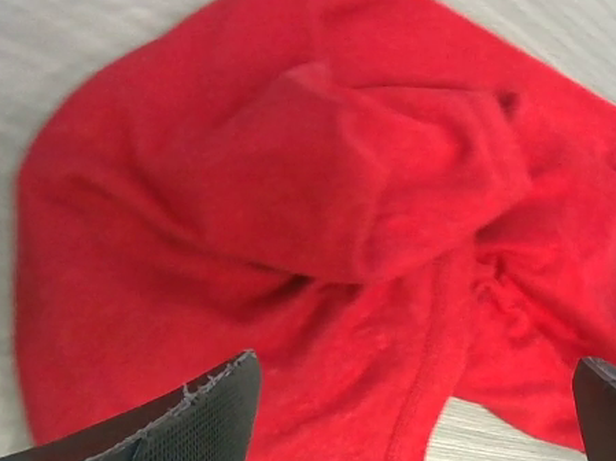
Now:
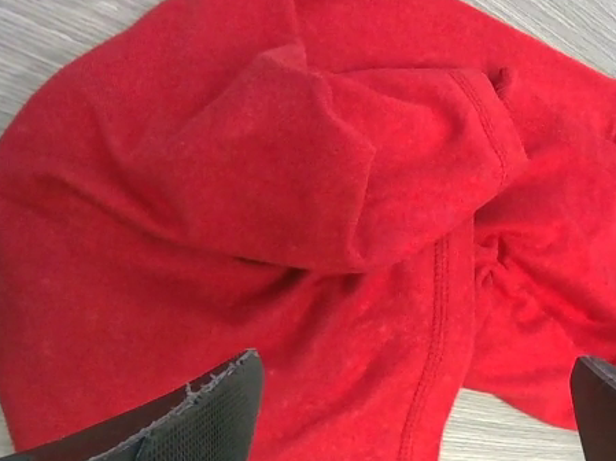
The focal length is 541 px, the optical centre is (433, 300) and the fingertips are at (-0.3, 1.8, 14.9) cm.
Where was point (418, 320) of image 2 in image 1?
[414, 331]
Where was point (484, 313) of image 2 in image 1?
[478, 327]
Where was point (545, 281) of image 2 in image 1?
[538, 300]
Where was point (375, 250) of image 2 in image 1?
[379, 262]
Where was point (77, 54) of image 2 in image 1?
[111, 57]
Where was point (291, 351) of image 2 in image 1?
[292, 353]
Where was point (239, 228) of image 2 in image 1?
[252, 235]
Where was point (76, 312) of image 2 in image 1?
[93, 306]
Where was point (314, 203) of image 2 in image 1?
[325, 215]
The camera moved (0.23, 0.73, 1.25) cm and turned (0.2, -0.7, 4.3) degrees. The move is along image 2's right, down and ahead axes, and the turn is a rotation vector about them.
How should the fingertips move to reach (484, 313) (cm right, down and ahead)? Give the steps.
In image 1: (478, 327)
Lens distortion: small
With the camera's turn undone = (478, 327) rotated by (-0.2, 0.7, -4.3) degrees = (487, 325)
Shift in y = 325 − 313 = 12 px
Pixels from centre = 325 − 300 = 25 px
Depth = (focal length × move down − pixels from centre × move ahead) ÷ shift = (541 × 0.73 − 25 × 1.25) ÷ 12 = (394.93 − 31.25) ÷ 12 = 363.68 ÷ 12 = 30.3 cm
Right of the camera = (x − centre x) × depth ÷ focal length = (484 − 433) × 30.3 ÷ 541 = 2.9 cm
Down from the camera = (y − centre y) × depth ÷ focal length = (313 − 300) × 30.3 ÷ 541 = 0.7 cm
Offset = (right, down, depth) − fingertips = (2.9, 0.7, 30.3) − (-0.3, 1.8, 14.9) = (3.2, -1.1, 15.4) cm
Is that point where the fingertips would close? no
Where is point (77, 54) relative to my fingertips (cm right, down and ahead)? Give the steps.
In image 1: (111, 57)
Lens distortion: small
With the camera's turn undone = (111, 57) rotated by (-0.2, 0.7, -4.3) degrees = (103, 85)
Shift in y = 85 − 54 = 31 px
Pixels from centre = 85 − 300 = -215 px
Depth = (focal length × move down − pixels from centre × move ahead) ÷ shift = (541 × 0.73 − (-215) × 1.25) ÷ 31 = (394.93 − (-268.75)) ÷ 31 = 663.68 ÷ 31 = 21.4 cm
Right of the camera ≈ -14.3 cm
Down from the camera ≈ -9.9 cm
Offset = (right, down, depth) − fingertips = (-14.3, -9.9, 21.4) − (-0.3, 1.8, 14.9) = (-14.0, -11.7, 6.5) cm
Is that point where the fingertips would close? no
